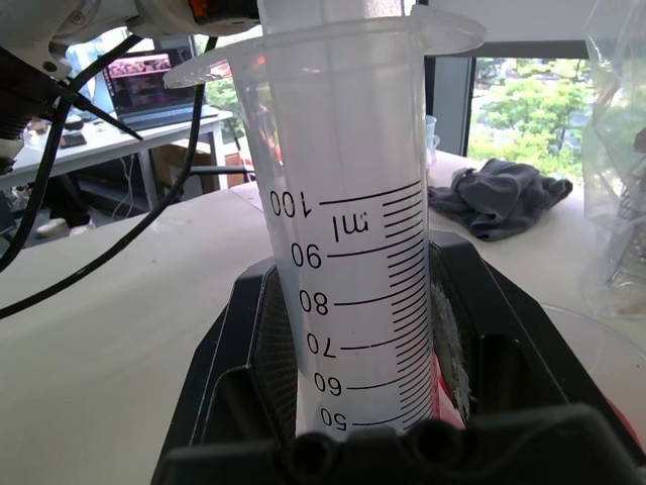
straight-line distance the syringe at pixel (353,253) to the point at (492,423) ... 35 mm
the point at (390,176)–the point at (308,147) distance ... 15 mm
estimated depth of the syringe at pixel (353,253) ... 74 mm
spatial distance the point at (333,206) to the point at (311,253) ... 10 mm
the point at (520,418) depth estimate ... 61 mm
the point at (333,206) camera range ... 72 mm
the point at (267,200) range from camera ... 78 mm
